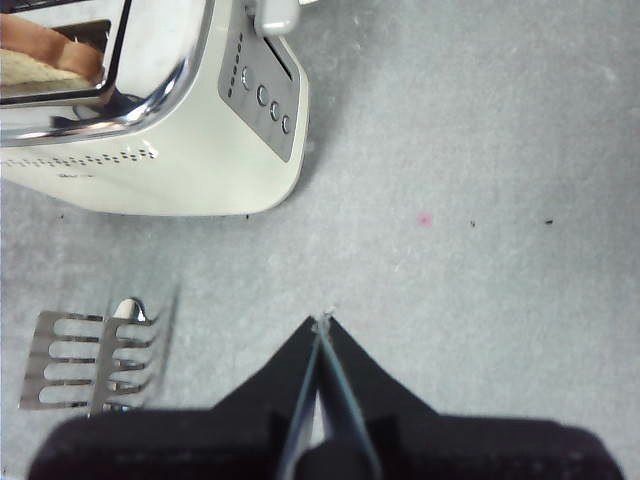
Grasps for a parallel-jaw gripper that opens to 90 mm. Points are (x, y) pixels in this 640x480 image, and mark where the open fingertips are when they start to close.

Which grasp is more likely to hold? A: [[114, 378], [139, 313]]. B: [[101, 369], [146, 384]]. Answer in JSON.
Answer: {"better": "B", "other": "finger_hits_object"}

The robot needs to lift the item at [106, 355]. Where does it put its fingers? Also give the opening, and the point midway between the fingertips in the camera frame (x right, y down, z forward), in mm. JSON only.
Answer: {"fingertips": [[118, 414], [130, 309]], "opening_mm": 85, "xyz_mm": [-169, 101, 377]}

